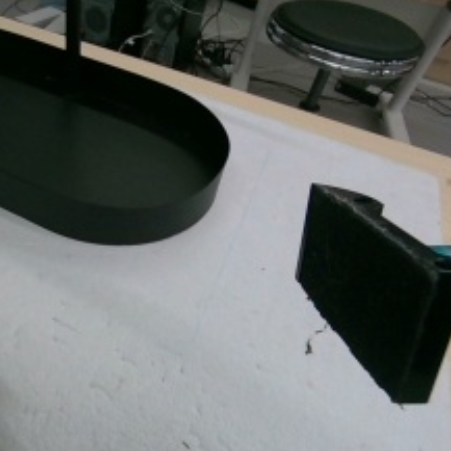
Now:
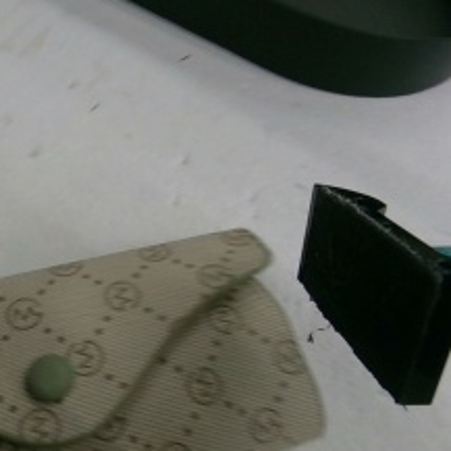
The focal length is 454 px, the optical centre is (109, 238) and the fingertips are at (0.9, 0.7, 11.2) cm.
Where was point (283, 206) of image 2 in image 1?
[39, 336]
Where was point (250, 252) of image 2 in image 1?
out of view
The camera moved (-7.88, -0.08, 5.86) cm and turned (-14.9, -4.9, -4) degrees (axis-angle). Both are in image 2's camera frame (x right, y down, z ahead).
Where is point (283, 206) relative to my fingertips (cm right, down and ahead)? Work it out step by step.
In image 1: (39, 336)
Lens distortion: small
Without the rotation = (39, 336) rotated by (14.9, 4.9, 4) degrees = (77, 212)
Parallax in x = 77 - 283 = -206 px
Pixels from centre = 77 - 109 = -32 px
Depth = (focal length · move right - pixels from centre · move ahead) / parallax = (454 · (-7.88) - (-32) · 5.86) / (-206) = (-3577.52 - (-187.52)) / (-206) = -3390 / (-206) = 16.5 cm
Right of the camera = (x - centre x) · depth / focal length = (283 - 109) · 16.5 / 454 = 6.3 cm
Down from the camera = (y - centre y) · depth / focal length = (206 - 238) · 16.5 / 454 = -1.2 cm
Offset = (right, down, depth) - fingertips = (6.3, -1.2, 16.5) - (0.9, 0.7, 11.2) = (5.4, -1.9, 5.3) cm
Between the fingers? no
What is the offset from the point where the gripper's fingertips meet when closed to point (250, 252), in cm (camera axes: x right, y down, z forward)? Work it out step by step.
In image 1: out of view, so can't triangulate
Estimated depth ≈ 12.0 cm
Right of the camera = (x - centre x) · depth / focal length = (250 - 109) · 12.0 / 454 = 3.7 cm
Down from the camera = (y - centre y) · depth / focal length = (252 - 238) · 12.0 / 454 = 0.4 cm
Offset = (right, down, depth) - fingertips = (3.7, 0.4, 12.0) - (0.9, 0.7, 11.2) = (2.8, -0.3, 0.8) cm
Between the fingers? maybe
